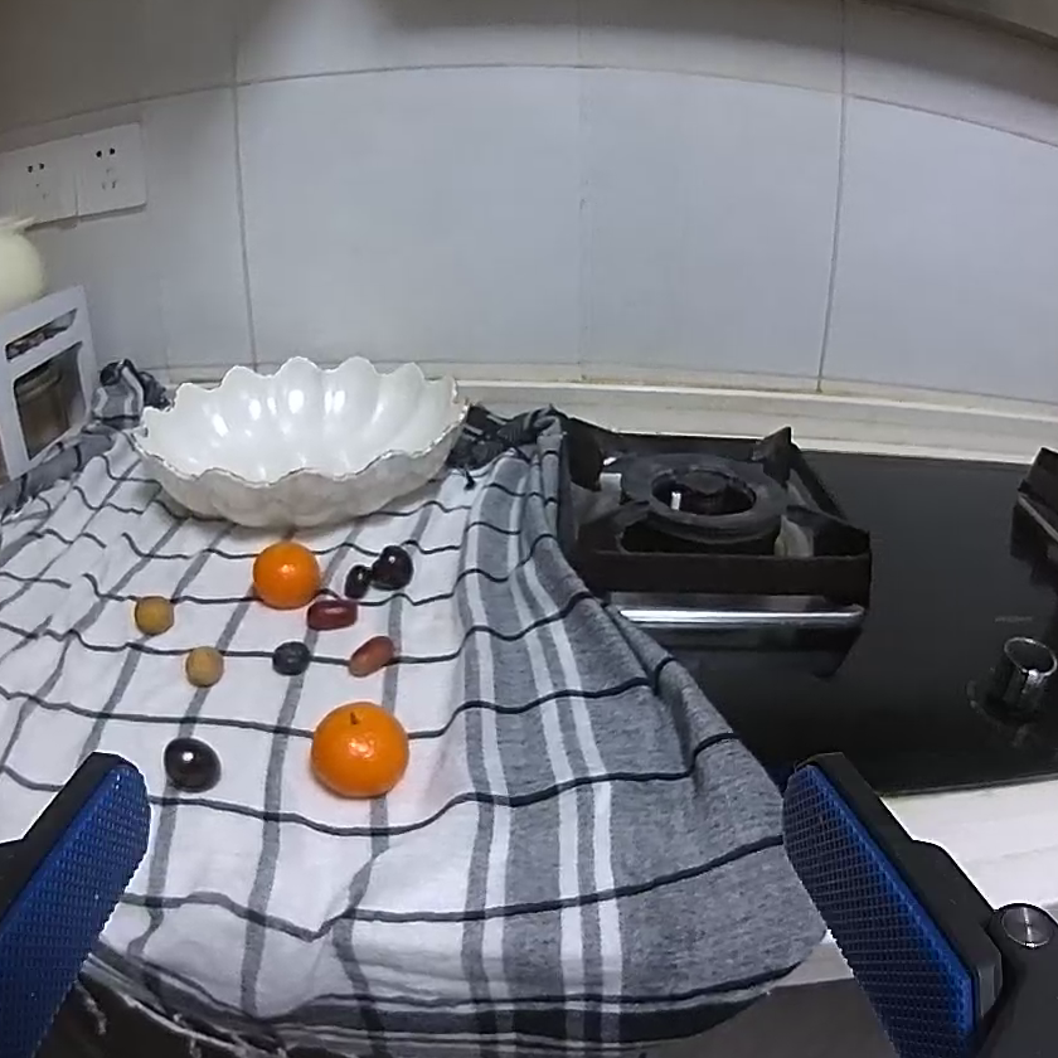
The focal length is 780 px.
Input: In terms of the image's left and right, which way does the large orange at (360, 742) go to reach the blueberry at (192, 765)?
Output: Left.
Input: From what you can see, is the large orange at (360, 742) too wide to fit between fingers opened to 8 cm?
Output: No.
